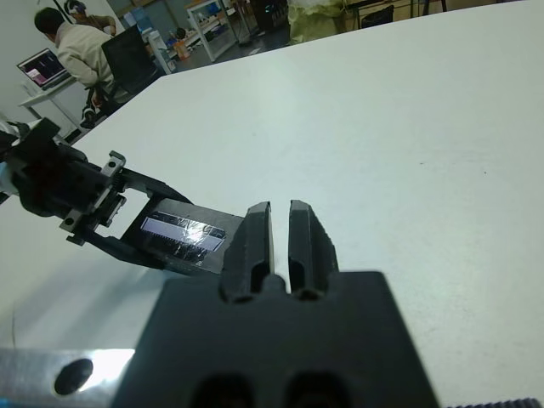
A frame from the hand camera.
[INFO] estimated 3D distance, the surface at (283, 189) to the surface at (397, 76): 9.7 inches
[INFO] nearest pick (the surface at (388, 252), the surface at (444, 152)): the surface at (388, 252)
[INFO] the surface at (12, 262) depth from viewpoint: 15.1 inches
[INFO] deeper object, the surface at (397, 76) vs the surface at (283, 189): the surface at (397, 76)
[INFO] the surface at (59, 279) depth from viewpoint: 12.3 inches
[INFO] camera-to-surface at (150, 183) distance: 9.7 inches
